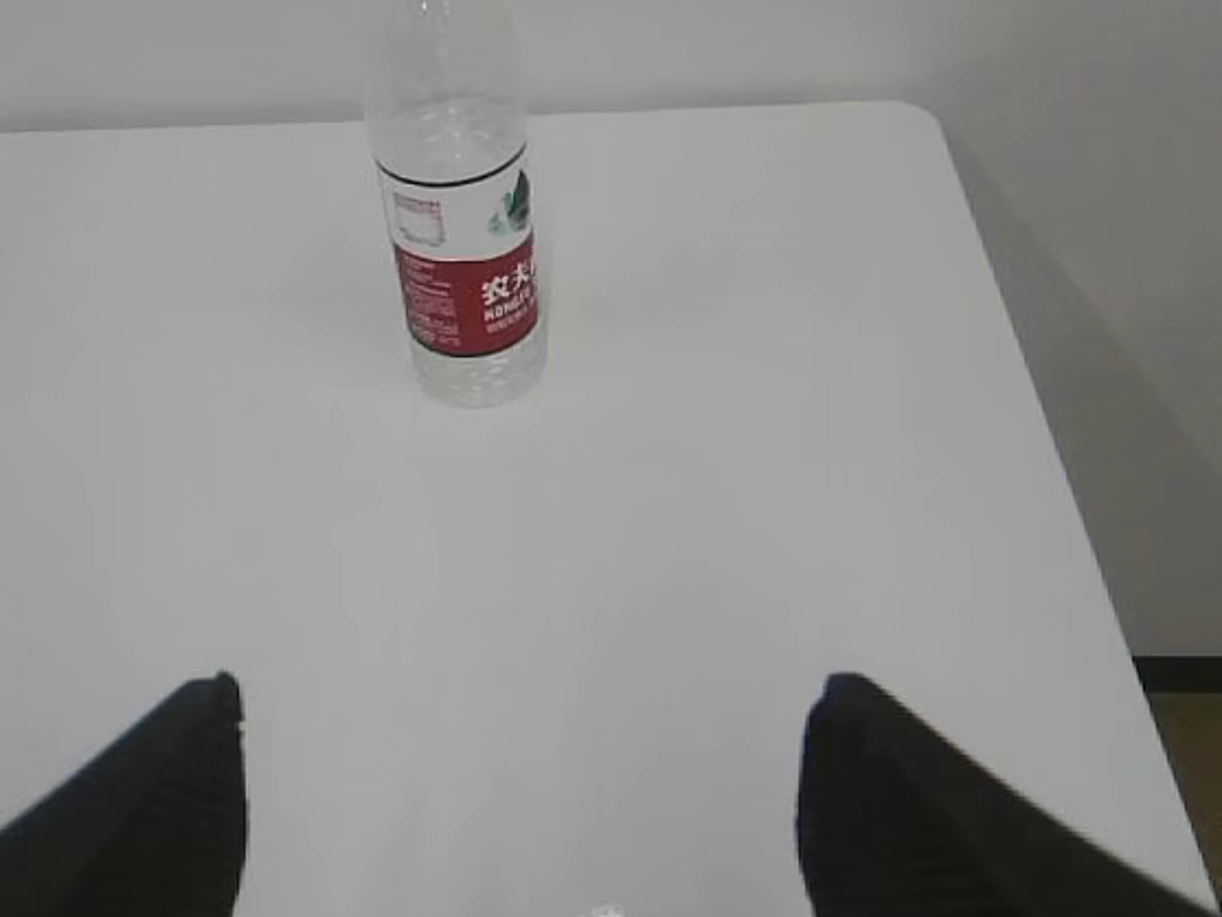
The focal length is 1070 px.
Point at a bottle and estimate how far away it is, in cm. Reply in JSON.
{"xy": [444, 108], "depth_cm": 39.2}
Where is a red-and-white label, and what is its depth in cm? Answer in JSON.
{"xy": [464, 240], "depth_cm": 42.7}
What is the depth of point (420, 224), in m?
0.424
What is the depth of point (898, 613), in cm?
41.5
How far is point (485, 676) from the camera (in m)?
0.408
